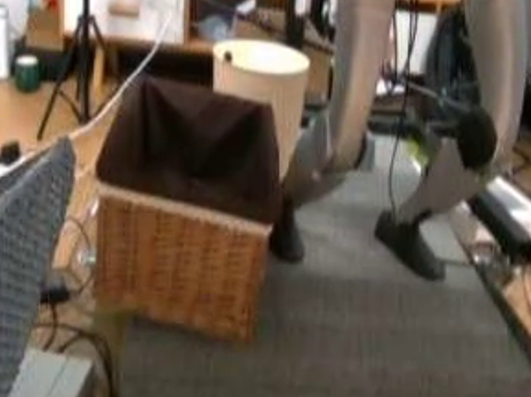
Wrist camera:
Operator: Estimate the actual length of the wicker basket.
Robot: 28.8cm.
